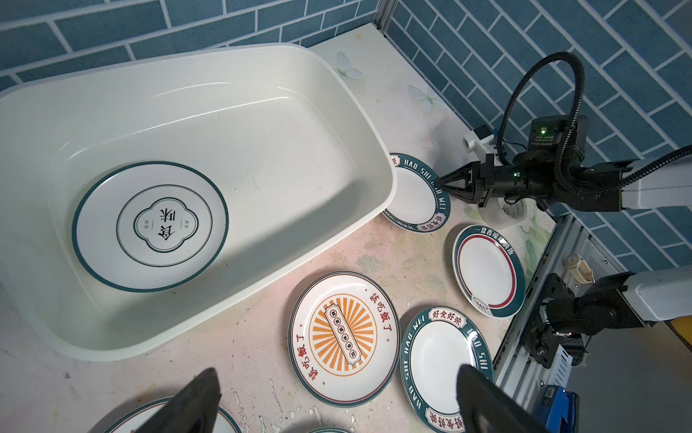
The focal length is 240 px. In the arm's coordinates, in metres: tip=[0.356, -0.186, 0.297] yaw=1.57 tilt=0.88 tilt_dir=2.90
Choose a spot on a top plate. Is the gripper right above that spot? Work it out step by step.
Top plate: at (150, 223)
Going straight down, the gripper lands at: (276, 351)
Offset right in the picture: about -0.188 m
Offset up in the picture: about 0.156 m
Picture right, in the arm's axes = (cos(yaw), sin(yaw)) = (cos(1.57), sin(1.57)) = (0.001, 1.000)
Picture up, in the arm's axes = (-sin(yaw), cos(yaw)) = (-1.000, 0.001)
Move = offset right * picture right + offset up * picture up = -0.188 * (0.001, 1.000) + 0.156 * (-1.000, 0.001) = (-0.156, -0.188) m
Goal = tip + move = (0.356, -0.186) + (-0.156, -0.188) = (0.200, -0.374) m
Distance to move = sqrt((-0.156)^2 + (-0.188)^2) = 0.244 m
Lined up (within 0.02 m)? 0.244 >= 0.02, so no
